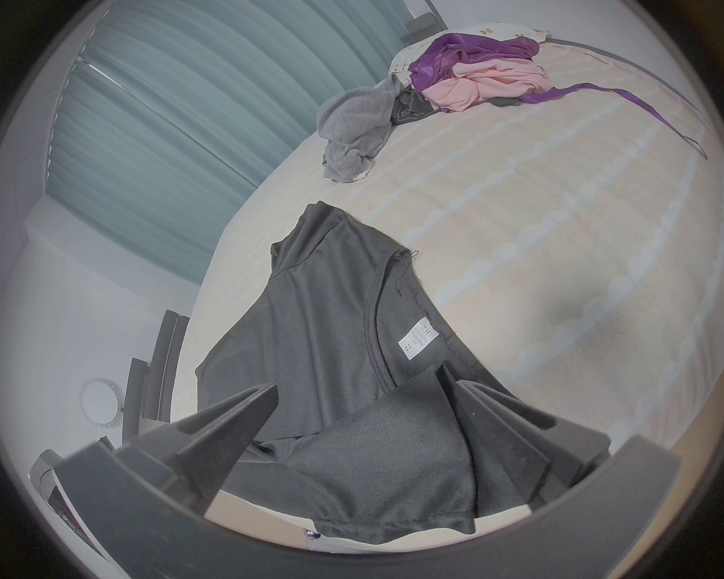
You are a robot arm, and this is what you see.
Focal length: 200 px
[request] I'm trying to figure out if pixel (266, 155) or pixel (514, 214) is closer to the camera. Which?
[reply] Pixel (514, 214)
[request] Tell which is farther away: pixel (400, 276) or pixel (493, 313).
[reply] Pixel (400, 276)
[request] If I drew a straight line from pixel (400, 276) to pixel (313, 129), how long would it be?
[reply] 1524 millimeters
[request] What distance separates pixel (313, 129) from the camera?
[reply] 1132 millimeters
